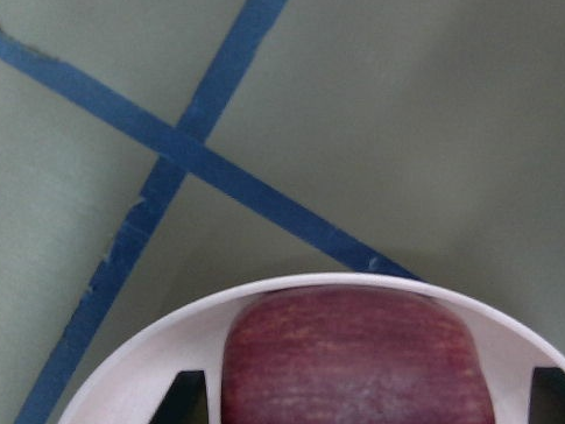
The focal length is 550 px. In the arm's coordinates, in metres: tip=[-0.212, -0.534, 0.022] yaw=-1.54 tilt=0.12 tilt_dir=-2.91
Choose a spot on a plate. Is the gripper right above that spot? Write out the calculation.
Plate: pixel (121, 386)
Where the gripper would land: (366, 386)
Gap right in the picture ≈ -0.076 m
Gap up in the picture ≈ -0.006 m
Picture right, in the arm's axes = (cos(yaw), sin(yaw)) = (cos(-1.54), sin(-1.54)) = (0.031, -1.000)
Picture up, in the arm's axes = (-sin(yaw), cos(yaw)) = (1.000, 0.031)
Move = gap right · picture right + gap up · picture up = -0.076 · (0.031, -1.000) + (-0.006) · (1.000, 0.031) = (-0.008, 0.076) m
Goal = tip + move = (-0.212, -0.534) + (-0.008, 0.076) = (-0.220, -0.458) m
Length of the move = √((-0.008)² + 0.076²) = 0.076 m
Lined up (within 0.02 m)? 0.076 ≥ 0.02, so no
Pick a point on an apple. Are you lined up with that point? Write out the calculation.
Apple: pixel (359, 415)
Where the gripper would land: (366, 386)
Gap right in the picture ≈ -0.005 m
Gap up in the picture ≈ 0.016 m (as if seen from straight overhead; perspective puts the point's pixel below the landing spot)
Picture right, in the arm's axes = (cos(yaw), sin(yaw)) = (cos(-1.54), sin(-1.54)) = (0.031, -1.000)
Picture up, in the arm's axes = (-sin(yaw), cos(yaw)) = (1.000, 0.031)
Move = gap right · picture right + gap up · picture up = -0.005 · (0.031, -1.000) + 0.016 · (1.000, 0.031) = (0.016, 0.005) m
Goal = tip + move = (-0.212, -0.534) + (0.016, 0.005) = (-0.196, -0.529) m
Length of the move = √(0.016² + 0.005²) = 0.017 m
Lined up (within 0.02 m)? 0.017 < 0.02, so yes
